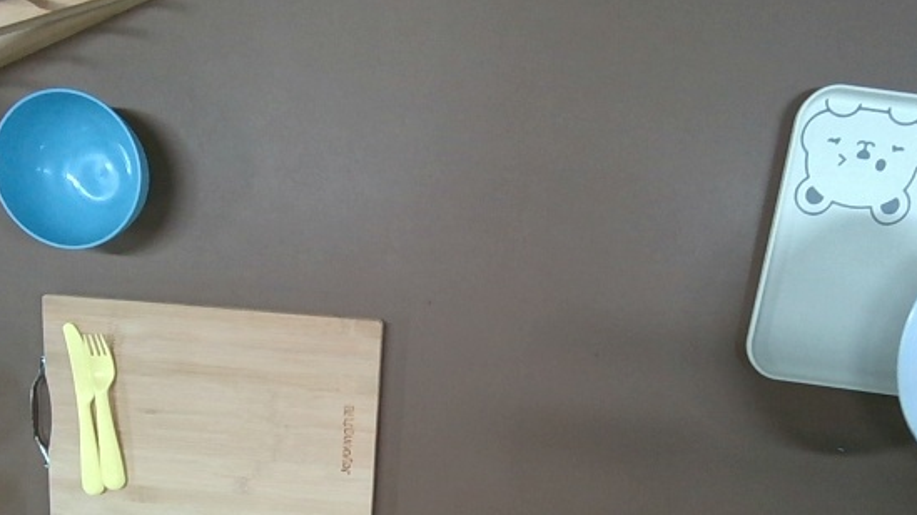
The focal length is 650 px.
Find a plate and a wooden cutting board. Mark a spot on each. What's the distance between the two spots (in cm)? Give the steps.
Plate: at (871, 216), depth ≈ 58.7 cm
Wooden cutting board: at (246, 408), depth ≈ 62.8 cm
Difference across the image ≈ 60.9 cm
Depth difference = 62.8 - 58.7 = 4.1 cm
Straight-line distance = √(difference across the image² + depth difference²) = √(60.9² + 4.1²) = 61.0 cm
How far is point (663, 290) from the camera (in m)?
0.61
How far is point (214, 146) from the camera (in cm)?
59.9
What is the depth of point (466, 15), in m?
0.57
